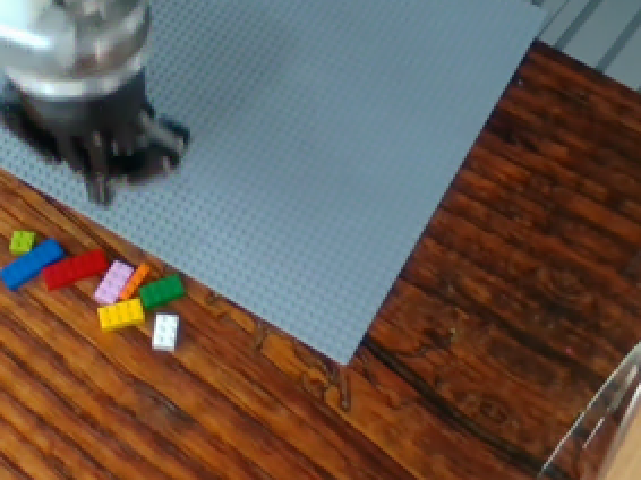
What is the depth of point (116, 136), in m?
0.627
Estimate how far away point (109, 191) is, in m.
0.699
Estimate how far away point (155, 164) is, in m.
0.635
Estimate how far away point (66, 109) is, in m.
0.570
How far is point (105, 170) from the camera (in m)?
0.665
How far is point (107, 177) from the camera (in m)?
0.672
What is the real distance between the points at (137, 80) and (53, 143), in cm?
10.5
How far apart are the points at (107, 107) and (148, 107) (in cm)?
4.6
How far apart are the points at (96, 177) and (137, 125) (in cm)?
8.6
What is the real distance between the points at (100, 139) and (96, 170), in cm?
5.6
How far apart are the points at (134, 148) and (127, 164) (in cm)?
1.5
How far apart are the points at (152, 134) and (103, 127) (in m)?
0.030
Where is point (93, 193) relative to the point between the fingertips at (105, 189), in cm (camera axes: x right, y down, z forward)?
-0.6, 0.2, -1.3
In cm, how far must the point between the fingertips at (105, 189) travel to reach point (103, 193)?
1.8
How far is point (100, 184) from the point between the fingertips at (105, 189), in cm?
2.8
